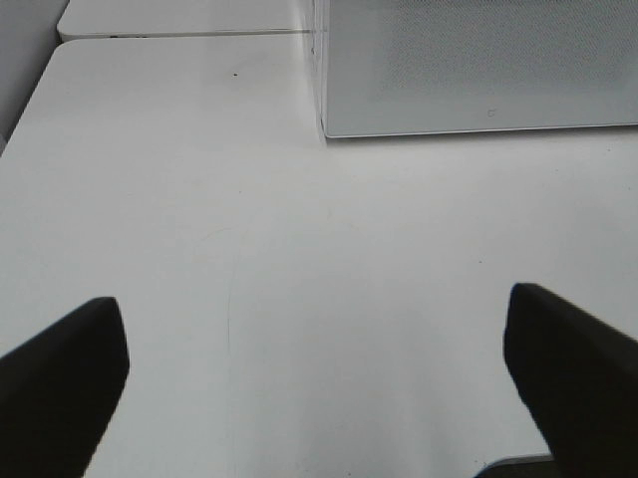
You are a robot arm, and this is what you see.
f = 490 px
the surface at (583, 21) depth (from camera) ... 17.6 inches
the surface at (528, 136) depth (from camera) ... 21.4 inches
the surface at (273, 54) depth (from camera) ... 26.1 inches
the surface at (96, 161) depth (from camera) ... 20.6 inches
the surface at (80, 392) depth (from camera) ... 3.9 inches
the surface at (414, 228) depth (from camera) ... 18.1 inches
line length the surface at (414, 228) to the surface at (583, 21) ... 9.4 inches
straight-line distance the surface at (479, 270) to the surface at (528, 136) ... 7.9 inches
